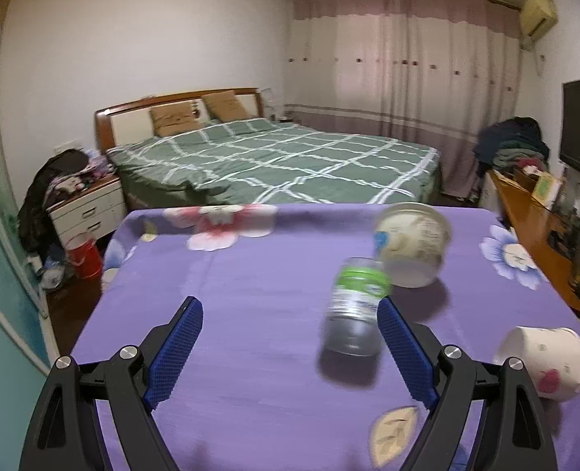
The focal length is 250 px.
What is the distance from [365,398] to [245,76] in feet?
10.23

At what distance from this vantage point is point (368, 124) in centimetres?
270.1

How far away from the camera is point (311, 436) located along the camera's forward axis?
12.5 cm

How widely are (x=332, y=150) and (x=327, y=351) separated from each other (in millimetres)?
1526

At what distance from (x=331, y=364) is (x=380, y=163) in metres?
1.28

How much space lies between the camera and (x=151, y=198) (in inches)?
49.65

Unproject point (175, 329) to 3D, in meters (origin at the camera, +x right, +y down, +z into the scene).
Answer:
(-0.042, 0.035, 0.082)

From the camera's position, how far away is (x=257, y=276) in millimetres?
265

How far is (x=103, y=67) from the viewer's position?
1265 mm

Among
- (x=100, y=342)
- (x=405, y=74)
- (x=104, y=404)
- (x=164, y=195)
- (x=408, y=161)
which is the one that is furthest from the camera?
(x=405, y=74)

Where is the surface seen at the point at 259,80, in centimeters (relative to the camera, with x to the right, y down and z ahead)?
(-37.5, -190.3, 266.9)

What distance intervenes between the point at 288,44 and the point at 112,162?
2.76 meters

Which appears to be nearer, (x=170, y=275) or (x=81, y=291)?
(x=170, y=275)

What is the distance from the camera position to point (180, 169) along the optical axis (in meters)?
1.19

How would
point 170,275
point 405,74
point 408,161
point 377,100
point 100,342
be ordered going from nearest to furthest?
point 100,342
point 170,275
point 408,161
point 405,74
point 377,100

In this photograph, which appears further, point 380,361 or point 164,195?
point 164,195

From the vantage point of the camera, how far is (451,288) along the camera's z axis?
237 millimetres

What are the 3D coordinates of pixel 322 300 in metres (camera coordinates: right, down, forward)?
(0.031, 0.062, 0.236)

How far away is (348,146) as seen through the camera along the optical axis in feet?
5.36

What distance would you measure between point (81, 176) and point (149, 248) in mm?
1610

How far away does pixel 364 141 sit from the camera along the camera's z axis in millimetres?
1857

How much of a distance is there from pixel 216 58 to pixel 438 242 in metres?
2.82

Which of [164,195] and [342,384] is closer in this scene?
[342,384]
